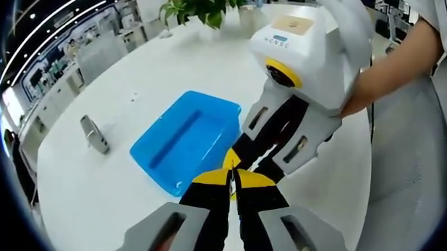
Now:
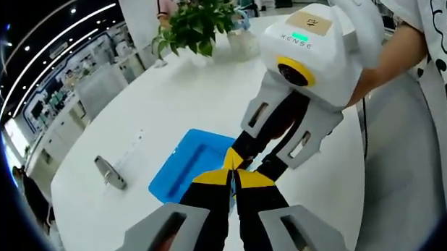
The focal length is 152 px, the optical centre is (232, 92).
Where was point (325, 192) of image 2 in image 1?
[330, 179]
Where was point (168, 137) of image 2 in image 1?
[162, 102]
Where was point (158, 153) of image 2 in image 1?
[148, 117]
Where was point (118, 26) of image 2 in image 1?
[126, 0]
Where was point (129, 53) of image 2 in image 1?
[135, 26]
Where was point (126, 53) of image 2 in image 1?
[132, 26]
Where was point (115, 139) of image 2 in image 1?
[107, 103]
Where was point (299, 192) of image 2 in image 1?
[302, 175]
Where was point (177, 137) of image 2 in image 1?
[172, 102]
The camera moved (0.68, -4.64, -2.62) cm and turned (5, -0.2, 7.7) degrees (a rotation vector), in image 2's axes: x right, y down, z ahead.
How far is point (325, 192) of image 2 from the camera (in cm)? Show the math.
In image 1: (330, 179)
Lens distortion: too large to triangulate
Estimated depth ≈ 18.2 cm
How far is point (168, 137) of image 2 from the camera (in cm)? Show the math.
In image 1: (162, 102)
Lens distortion: too large to triangulate
Estimated depth ≈ 39.2 cm
